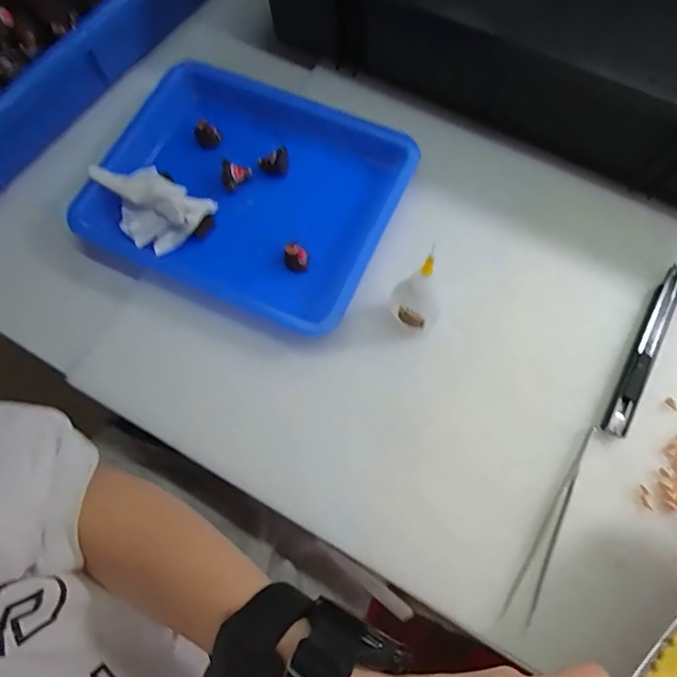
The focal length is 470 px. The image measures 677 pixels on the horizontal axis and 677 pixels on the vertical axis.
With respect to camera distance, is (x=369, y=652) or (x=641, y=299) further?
(x=641, y=299)

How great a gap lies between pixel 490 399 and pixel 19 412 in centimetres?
30.2

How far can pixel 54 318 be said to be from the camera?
0.353 metres

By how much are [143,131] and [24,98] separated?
0.077 metres

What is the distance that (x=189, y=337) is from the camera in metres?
0.327

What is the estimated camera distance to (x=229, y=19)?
17.40 inches

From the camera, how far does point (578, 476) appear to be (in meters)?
0.301

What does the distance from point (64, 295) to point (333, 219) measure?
0.211 meters

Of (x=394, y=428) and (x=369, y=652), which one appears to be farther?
(x=394, y=428)

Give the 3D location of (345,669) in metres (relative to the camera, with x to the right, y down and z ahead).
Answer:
(0.003, 0.128, 0.183)

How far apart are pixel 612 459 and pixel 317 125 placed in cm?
31.1

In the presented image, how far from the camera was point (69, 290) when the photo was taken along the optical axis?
357 mm

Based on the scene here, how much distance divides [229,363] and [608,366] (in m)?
0.260

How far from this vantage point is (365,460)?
1.078ft

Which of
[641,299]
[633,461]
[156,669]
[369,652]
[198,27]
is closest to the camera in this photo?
[369,652]

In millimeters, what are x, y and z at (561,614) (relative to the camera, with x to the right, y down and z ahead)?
(128, 159, 273)

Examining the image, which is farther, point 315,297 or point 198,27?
point 198,27

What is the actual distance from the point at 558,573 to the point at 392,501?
107 millimetres

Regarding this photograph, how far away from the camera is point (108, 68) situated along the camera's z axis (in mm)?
394

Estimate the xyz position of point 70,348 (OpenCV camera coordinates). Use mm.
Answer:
(-193, 8, 341)

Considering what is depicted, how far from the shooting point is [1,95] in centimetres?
31.9

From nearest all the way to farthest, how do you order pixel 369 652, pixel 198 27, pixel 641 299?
pixel 369 652, pixel 641 299, pixel 198 27

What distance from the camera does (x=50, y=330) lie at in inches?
13.75
